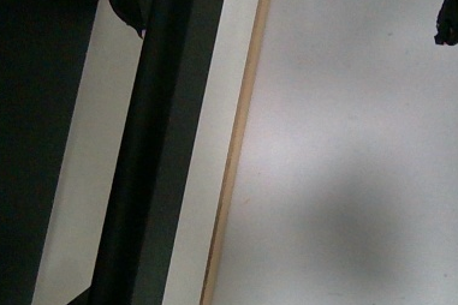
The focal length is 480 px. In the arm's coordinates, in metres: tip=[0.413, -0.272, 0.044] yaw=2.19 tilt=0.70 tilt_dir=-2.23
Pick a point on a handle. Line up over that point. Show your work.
Handle: pixel (164, 157)
Spot straight below the gripper: (366, 247)
Error right in the image ≈ -0.018 m
Error up in the image ≈ 0.016 m
Image right, in the arm's axes = (cos(yaw), sin(yaw)) = (cos(2.19), sin(2.19)) = (-0.580, 0.814)
Image up, in the arm's axes = (-sin(yaw), cos(yaw)) = (-0.814, -0.580)
Move = error right · image right + error up · image up = -0.018 · (-0.580, 0.814) + 0.016 · (-0.814, -0.580) = (-0.003, -0.024) m
Target = tip + move = (0.413, -0.272) + (-0.003, -0.024) = (0.410, -0.296) m
Distance to move = √((-0.003)² + (-0.024)²) = 0.024 m
Lined up to begin with (within 0.02 m)? 0.024 ≥ 0.02, so no
